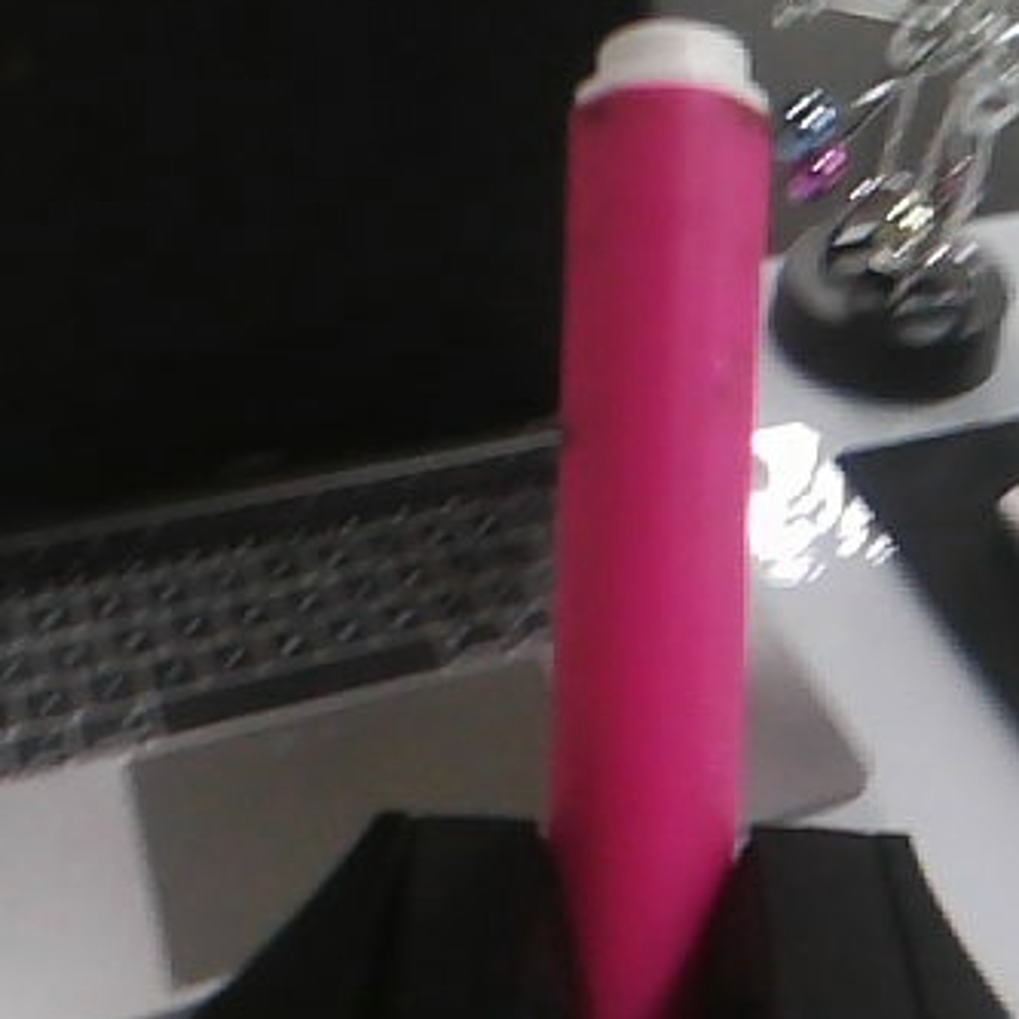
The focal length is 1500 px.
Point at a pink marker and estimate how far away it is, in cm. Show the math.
Pixel: (668, 130)
Edges: (554, 659), (744, 666)
Size in the image = sqrt((744 - 554)^2 + (666 - 659)^2) = 190 px
Real size: about 1.4 cm
Distance from the camera = focal length * real size / size in the image = 1500 * 1.4 / 190 = 11.1 cm
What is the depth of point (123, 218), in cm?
49.2
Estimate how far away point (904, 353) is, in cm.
63.2
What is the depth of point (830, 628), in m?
0.541
